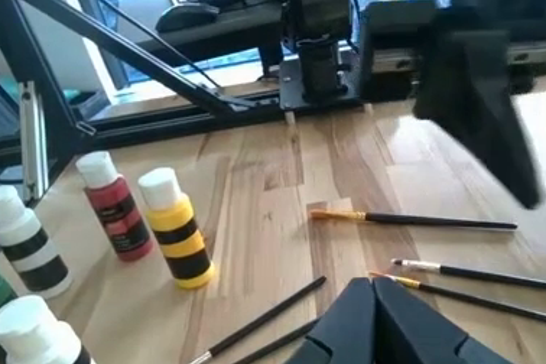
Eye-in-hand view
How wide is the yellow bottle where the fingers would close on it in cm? 3.2
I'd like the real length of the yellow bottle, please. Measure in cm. 10.2
